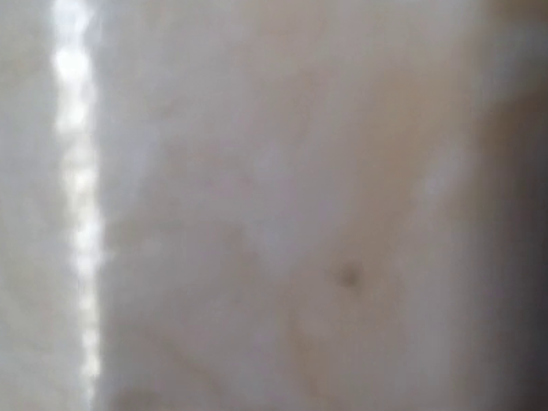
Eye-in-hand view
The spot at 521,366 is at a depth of 9 cm.
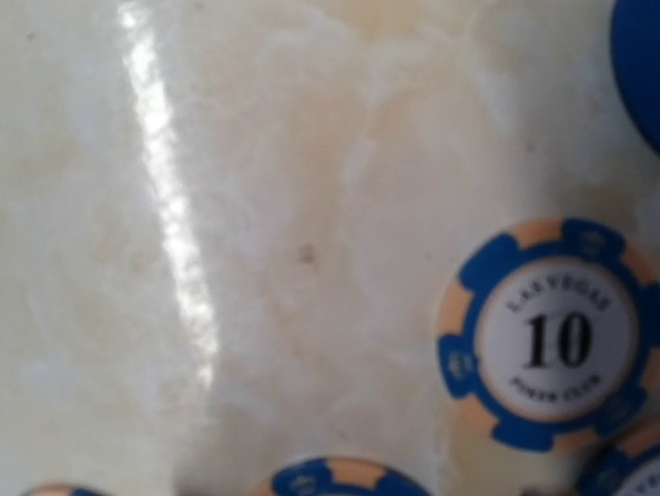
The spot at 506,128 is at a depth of 9 cm.
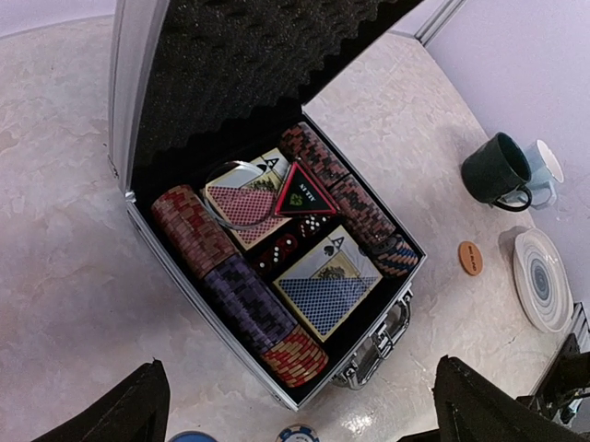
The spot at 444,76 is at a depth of 61 cm.
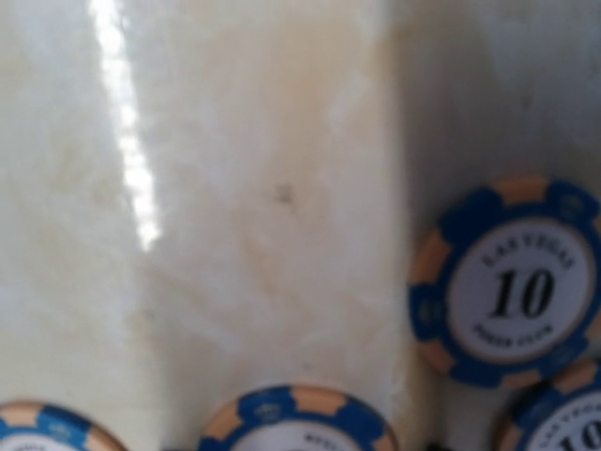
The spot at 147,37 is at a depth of 7 cm.
